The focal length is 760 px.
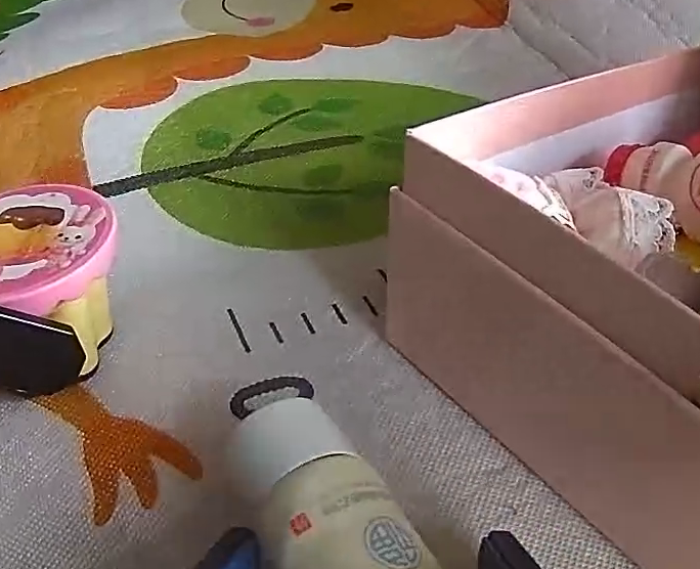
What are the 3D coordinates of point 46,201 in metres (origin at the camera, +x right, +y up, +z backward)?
(-0.085, 0.025, -0.203)

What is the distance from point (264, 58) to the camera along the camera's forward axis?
38.1 cm

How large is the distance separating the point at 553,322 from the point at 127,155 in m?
0.211

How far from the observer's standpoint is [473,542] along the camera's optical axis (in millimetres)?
165

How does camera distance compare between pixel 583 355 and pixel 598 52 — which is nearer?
pixel 583 355

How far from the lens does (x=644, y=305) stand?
0.135 meters

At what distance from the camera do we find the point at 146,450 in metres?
0.187

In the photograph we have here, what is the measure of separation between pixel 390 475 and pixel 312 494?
0.155 feet

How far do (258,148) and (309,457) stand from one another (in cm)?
18.9

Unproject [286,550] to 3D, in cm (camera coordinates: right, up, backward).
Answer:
(-1.2, -4.8, -13.3)

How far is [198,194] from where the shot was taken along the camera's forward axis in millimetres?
282

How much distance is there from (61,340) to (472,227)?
100 millimetres

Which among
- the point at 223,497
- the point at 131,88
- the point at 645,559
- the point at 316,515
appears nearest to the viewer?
the point at 316,515

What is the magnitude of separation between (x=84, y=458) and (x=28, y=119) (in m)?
0.213

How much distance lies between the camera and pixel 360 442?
189 mm

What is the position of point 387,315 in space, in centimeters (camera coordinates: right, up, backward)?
(1.0, -0.9, -21.2)

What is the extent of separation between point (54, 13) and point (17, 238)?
409mm

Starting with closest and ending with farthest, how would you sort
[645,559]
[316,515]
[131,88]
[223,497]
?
[316,515] → [645,559] → [223,497] → [131,88]

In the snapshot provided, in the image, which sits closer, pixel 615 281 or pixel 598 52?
pixel 615 281

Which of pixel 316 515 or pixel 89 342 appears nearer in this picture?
pixel 316 515

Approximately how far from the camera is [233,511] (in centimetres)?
17.2

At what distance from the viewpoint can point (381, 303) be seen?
233 mm

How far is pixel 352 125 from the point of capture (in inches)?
12.83
